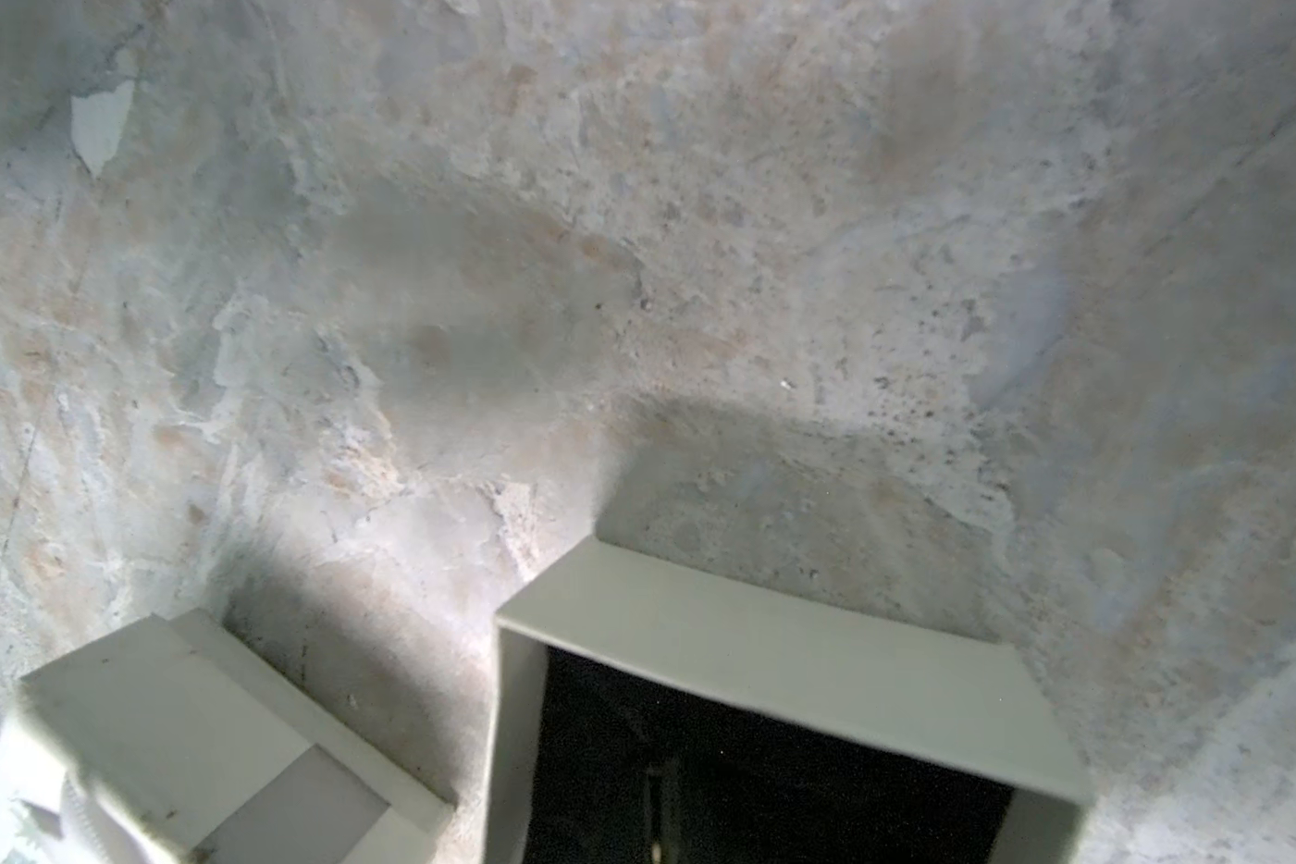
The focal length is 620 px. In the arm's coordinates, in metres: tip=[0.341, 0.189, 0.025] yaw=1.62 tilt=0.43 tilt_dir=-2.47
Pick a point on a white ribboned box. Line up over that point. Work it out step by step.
White ribboned box: at (262, 827)
Going straight down, the gripper lands at: (679, 714)
Error right in the picture ≈ -0.067 m
Error up in the picture ≈ -0.013 m
Picture right, in the arm's axes = (cos(yaw), sin(yaw)) = (cos(1.62), sin(1.62)) = (-0.049, 0.999)
Picture up, in the arm's axes = (-sin(yaw), cos(yaw)) = (-0.999, -0.049)
Move = error right · picture right + error up · picture up = -0.067 · (-0.049, 0.999) + (-0.013) · (-0.999, -0.049) = (0.016, -0.066) m
Goal = tip + move = (0.341, 0.189) + (0.016, -0.066) = (0.357, 0.123) m
Distance to move = √(0.016² + (-0.066)²) = 0.068 m
Lined up before moving (within 0.02 m)? 0.068 ≥ 0.02, so no
